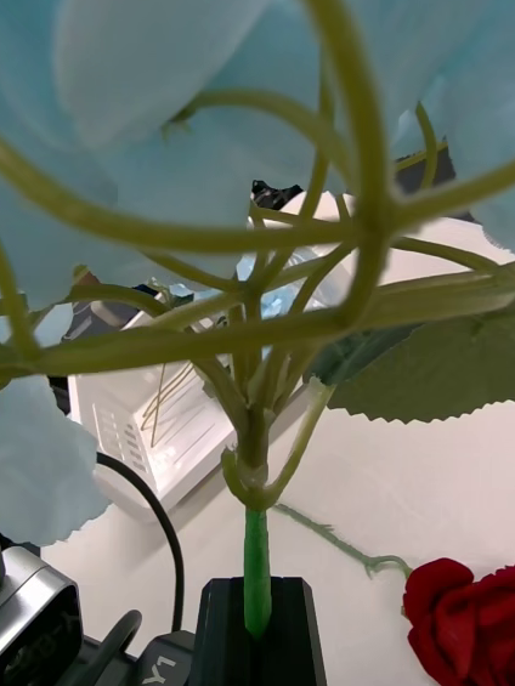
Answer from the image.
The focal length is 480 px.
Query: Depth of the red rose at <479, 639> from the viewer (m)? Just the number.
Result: 0.256
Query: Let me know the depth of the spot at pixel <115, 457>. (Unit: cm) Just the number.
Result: 57.3
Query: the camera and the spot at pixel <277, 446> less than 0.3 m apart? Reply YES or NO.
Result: NO
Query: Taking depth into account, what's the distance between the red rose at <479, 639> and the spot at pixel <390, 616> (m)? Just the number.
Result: 0.101
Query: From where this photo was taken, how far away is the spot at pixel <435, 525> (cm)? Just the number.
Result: 37.1
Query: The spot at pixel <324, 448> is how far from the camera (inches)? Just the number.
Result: 19.2
